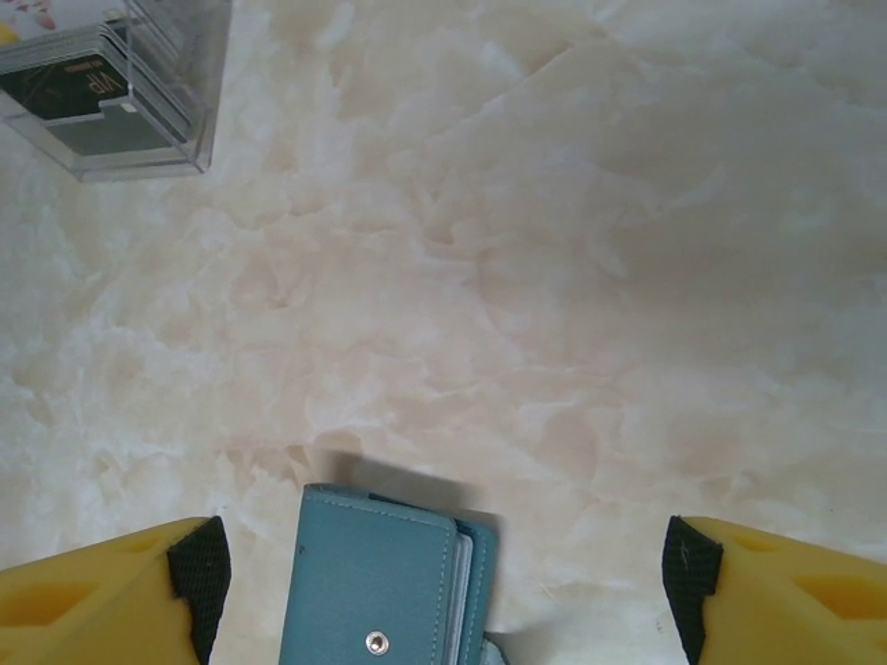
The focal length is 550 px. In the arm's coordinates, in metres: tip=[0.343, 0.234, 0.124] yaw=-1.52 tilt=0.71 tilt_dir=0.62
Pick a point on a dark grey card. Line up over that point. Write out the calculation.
Dark grey card: at (69, 90)
Spot straight below the gripper: (578, 473)
Offset right in the image ≈ -0.228 m
Offset up in the image ≈ 0.178 m
Image right, in the arm's axes = (cos(yaw), sin(yaw)) = (cos(-1.52), sin(-1.52)) = (0.051, -0.999)
Image up, in the arm's axes = (-sin(yaw), cos(yaw)) = (0.999, 0.051)
Move = offset right * image right + offset up * image up = -0.228 * (0.051, -0.999) + 0.178 * (0.999, 0.051) = (0.166, 0.237) m
Goal = tip + move = (0.343, 0.234) + (0.166, 0.237) = (0.509, 0.471) m
Distance to move = sqrt(0.166^2 + 0.237^2) = 0.289 m
Lined up before the move (within 0.02 m)? 0.289 >= 0.02, so no
